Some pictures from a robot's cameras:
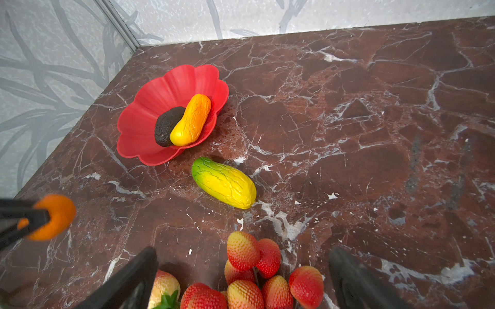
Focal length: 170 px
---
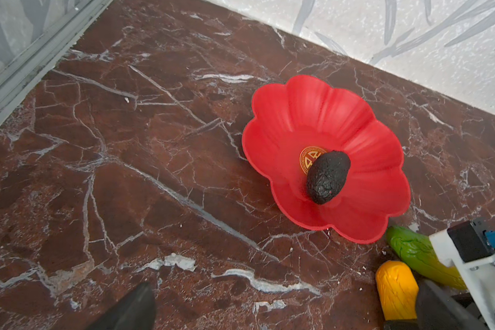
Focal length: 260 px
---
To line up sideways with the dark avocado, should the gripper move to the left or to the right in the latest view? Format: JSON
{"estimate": "right"}

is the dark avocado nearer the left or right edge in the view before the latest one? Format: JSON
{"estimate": "left"}

